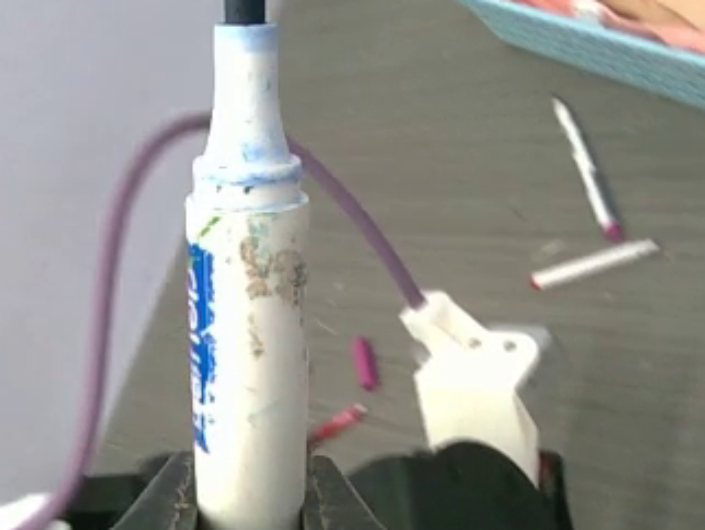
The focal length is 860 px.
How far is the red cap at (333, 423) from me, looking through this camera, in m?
0.651
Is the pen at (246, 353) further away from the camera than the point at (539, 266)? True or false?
False
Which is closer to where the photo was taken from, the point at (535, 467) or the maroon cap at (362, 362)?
point at (535, 467)
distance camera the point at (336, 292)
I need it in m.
0.719
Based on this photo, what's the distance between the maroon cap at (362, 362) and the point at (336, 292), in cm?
8.5
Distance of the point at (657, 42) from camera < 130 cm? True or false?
True
